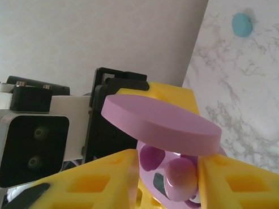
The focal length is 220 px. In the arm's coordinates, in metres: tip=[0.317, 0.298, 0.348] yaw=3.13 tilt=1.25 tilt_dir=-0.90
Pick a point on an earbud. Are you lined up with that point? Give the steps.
Earbud: pixel (180, 178)
Going straight down, the gripper lands at: (181, 159)
Offset right in the image ≈ -0.001 m
Offset up in the image ≈ -0.008 m
Image right, in the arm's axes = (cos(yaw), sin(yaw)) = (cos(3.13), sin(3.13)) = (-1.000, 0.012)
Image up, in the arm's axes = (-sin(yaw), cos(yaw)) = (-0.012, -1.000)
Move = offset right * image right + offset up * image up = -0.001 * (-1.000, 0.012) + (-0.008) * (-0.012, -1.000) = (0.001, 0.008) m
Goal = tip + move = (0.317, 0.298) + (0.001, 0.008) = (0.318, 0.306) m
Distance to move = sqrt(0.001^2 + 0.008^2) = 0.008 m
Lined up (within 0.02 m)? 0.008 < 0.02, so yes
